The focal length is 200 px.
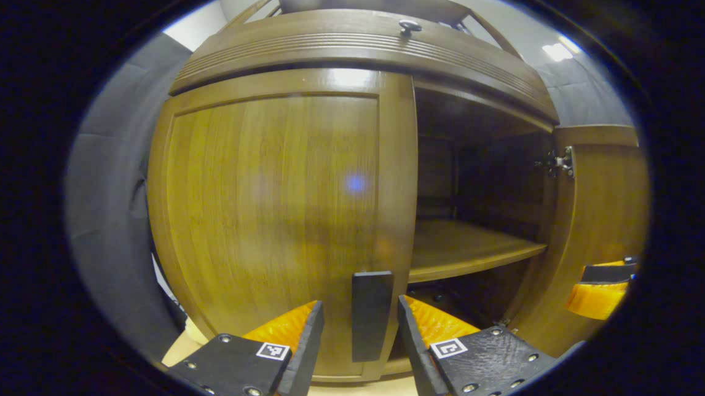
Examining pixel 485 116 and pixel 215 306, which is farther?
pixel 485 116

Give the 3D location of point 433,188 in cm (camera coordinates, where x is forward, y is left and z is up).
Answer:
(53.1, -23.3, 3.3)

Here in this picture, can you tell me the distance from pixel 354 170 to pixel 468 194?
0.44 meters

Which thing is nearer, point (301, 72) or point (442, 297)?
point (301, 72)

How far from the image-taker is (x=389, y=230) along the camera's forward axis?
173 millimetres

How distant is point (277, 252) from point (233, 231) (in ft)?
0.15

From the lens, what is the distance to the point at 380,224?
17.1 centimetres

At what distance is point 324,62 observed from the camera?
0.479 ft

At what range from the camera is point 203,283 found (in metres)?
0.15

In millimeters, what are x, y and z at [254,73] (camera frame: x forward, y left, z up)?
(140, 99, 143)

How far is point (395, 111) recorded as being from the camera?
0.531 feet

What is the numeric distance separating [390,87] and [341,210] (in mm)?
140

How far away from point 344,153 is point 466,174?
17.95 inches

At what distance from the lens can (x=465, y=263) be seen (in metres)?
0.21

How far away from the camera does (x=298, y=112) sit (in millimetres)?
151

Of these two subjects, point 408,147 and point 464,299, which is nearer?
point 408,147

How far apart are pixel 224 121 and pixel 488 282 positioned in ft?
1.91

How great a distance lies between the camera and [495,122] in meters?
0.23

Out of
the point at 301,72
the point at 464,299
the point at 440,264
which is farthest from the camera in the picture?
the point at 464,299

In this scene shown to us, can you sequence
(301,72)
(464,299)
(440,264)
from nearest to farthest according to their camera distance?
1. (301,72)
2. (440,264)
3. (464,299)

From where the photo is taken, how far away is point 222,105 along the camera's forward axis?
0.14 m

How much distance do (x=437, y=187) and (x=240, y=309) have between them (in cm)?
55.7

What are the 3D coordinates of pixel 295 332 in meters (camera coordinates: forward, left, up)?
(0.079, 0.031, -0.082)
